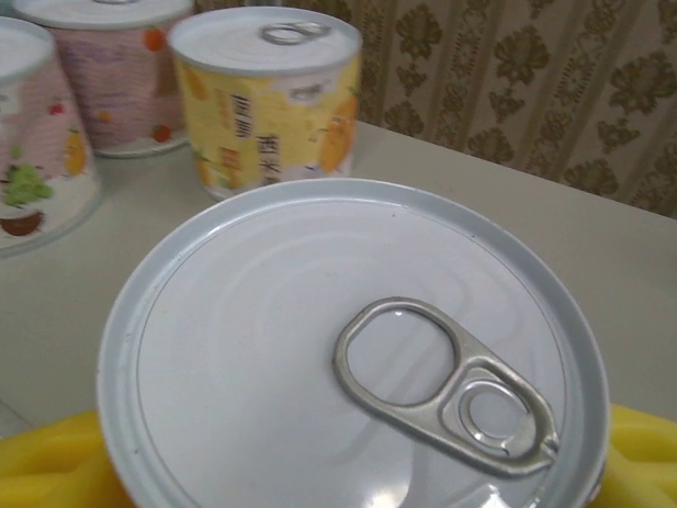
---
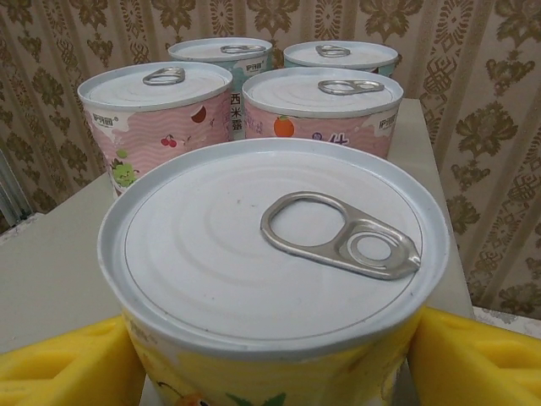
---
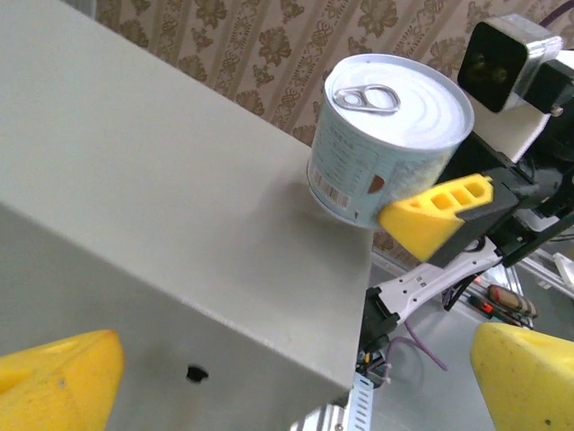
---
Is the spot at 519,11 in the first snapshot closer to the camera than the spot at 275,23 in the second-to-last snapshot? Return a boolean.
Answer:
false
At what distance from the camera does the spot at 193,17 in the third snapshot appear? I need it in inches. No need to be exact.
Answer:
27
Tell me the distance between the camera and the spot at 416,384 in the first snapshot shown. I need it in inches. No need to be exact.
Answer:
2
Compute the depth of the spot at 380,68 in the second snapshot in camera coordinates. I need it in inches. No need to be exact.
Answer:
8
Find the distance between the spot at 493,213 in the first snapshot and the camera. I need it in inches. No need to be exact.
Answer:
8
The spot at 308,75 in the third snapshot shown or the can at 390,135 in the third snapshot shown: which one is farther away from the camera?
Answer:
spot at 308,75 in the third snapshot shown
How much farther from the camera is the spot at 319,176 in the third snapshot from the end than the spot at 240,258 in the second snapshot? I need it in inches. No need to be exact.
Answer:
5
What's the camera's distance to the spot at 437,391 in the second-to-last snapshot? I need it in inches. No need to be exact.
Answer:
3
